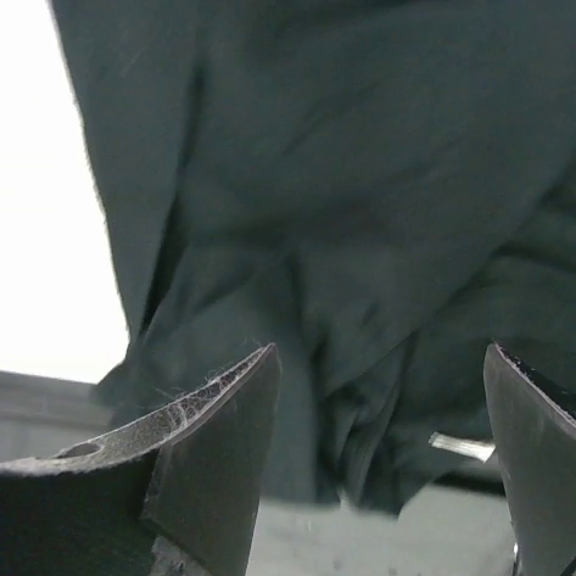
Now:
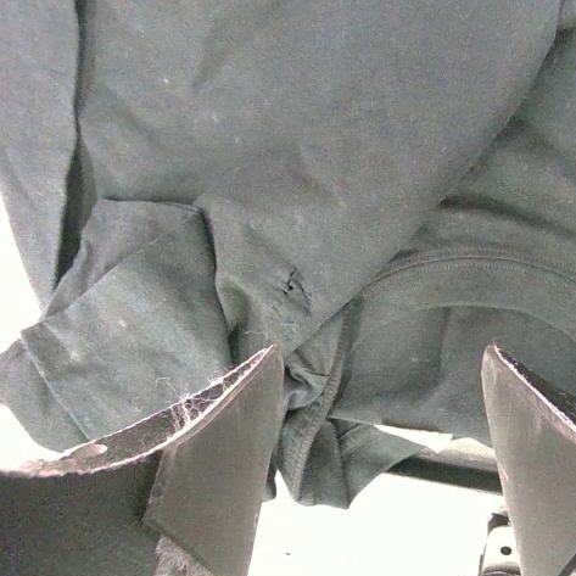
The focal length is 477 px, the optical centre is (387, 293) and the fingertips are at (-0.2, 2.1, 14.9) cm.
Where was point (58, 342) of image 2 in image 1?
[161, 362]
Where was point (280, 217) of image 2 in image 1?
[361, 261]
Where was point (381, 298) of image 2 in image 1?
[438, 329]
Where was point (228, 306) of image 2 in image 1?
[308, 335]
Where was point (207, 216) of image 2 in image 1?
[295, 259]
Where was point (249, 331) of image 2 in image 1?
[325, 357]
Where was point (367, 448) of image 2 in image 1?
[416, 461]
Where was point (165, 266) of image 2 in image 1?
[262, 299]
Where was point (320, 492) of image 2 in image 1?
[375, 503]
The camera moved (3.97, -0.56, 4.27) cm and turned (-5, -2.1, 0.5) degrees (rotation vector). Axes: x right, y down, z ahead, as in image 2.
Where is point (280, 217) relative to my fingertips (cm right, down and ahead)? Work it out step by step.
Same point in image 1: (361, 261)
Lens distortion: small
Corrected for the turn = (361, 261) rotated by (5, 2.1, -0.5) degrees = (378, 219)
Parallax in x = 378 - 280 = 98 px
Pixels from centre = 378 - 387 = -9 px
Depth = (focal length * move right - pixels from centre * move ahead) / parallax = (477 * 3.97 - (-9) * 4.27) / 98 = (1893.69 - (-38.43)) / 98 = 1932.12 / 98 = 19.7 cm
Right of the camera = (x - centre x) * depth / focal length = (280 - 387) * 19.7 / 477 = -4.4 cm
Down from the camera = (y - centre y) * depth / focal length = (217 - 293) * 19.7 / 477 = -3.1 cm
From the fingertips = (right, down, depth) - fingertips = (-4.4, -3.1, 19.7) - (-0.2, 2.1, 14.9) = (-4.2, -5.2, 4.8) cm
Would closing now pinch that exact spot? no
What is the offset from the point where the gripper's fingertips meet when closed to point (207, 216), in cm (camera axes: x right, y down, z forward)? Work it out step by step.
Same point in image 1: (295, 259)
Lens distortion: small
Corrected for the turn = (295, 259) rotated by (5, 2.1, -0.5) degrees = (312, 218)
Parallax in x = 312 - 207 = 105 px
Pixels from centre = 312 - 387 = -75 px
Depth = (focal length * move right - pixels from centre * move ahead) / parallax = (477 * 3.97 - (-75) * 4.27) / 105 = (1893.69 - (-320.25)) / 105 = 2213.94 / 105 = 21.1 cm
Right of the camera = (x - centre x) * depth / focal length = (207 - 387) * 21.1 / 477 = -8.0 cm
Down from the camera = (y - centre y) * depth / focal length = (216 - 293) * 21.1 / 477 = -3.4 cm
From the fingertips = (right, down, depth) - fingertips = (-8.0, -3.4, 21.1) - (-0.2, 2.1, 14.9) = (-7.8, -5.5, 6.2) cm
Would closing now pinch that exact spot? no
